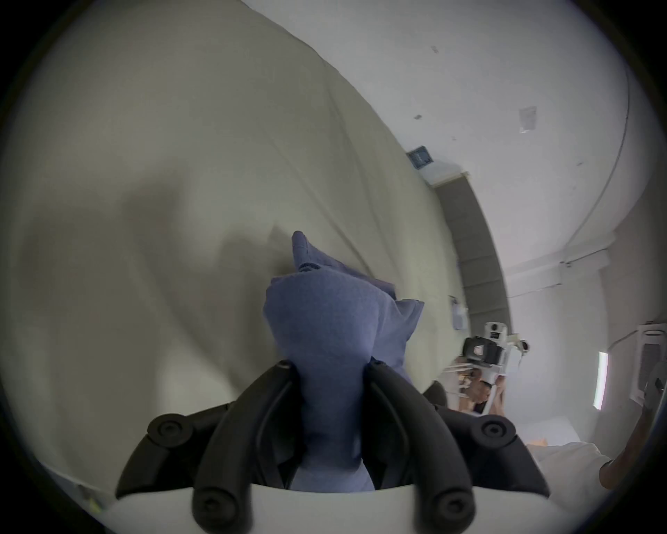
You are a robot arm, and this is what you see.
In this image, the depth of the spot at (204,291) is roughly 113 mm.
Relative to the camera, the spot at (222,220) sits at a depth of 133 mm.
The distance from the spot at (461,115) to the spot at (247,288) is 1399 mm.
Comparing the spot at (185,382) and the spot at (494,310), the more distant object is the spot at (494,310).
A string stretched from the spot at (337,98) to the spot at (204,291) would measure 547 mm.
